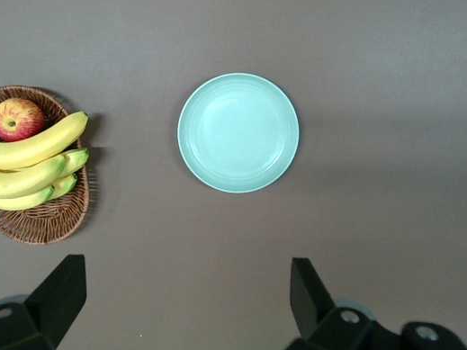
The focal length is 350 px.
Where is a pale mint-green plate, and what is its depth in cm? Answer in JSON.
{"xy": [238, 130], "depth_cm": 59.2}
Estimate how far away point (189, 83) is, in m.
0.59
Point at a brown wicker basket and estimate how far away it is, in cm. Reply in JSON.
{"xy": [47, 223], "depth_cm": 62.9}
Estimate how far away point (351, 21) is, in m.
0.56
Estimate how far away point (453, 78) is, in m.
0.57
